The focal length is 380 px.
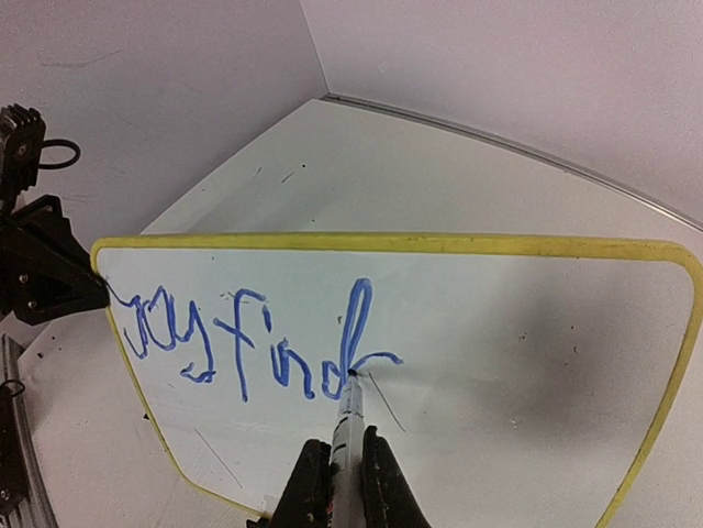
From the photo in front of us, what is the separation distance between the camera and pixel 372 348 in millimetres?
145

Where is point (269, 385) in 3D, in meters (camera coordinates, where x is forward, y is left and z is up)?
(0.174, 0.035, -0.058)

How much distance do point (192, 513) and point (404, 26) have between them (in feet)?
2.08

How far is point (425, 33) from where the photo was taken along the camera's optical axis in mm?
456

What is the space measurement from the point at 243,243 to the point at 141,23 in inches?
19.40

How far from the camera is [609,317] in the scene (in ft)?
0.35

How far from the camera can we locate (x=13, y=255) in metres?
0.17

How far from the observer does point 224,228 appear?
48.6 centimetres

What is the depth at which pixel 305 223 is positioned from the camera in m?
0.45

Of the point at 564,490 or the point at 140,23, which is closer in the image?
the point at 564,490

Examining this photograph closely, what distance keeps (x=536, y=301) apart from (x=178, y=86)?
57.7 cm

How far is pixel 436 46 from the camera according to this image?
0.46 m

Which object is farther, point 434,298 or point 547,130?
point 547,130

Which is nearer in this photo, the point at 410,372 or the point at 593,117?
the point at 410,372

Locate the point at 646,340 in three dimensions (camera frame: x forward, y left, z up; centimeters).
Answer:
(10.3, -10.8, -2.7)

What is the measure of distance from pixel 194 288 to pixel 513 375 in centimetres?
14.3

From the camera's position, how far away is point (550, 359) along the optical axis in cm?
11.9

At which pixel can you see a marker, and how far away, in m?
(348, 440), 0.090 m

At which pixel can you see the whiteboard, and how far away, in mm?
[527, 330], 119 mm
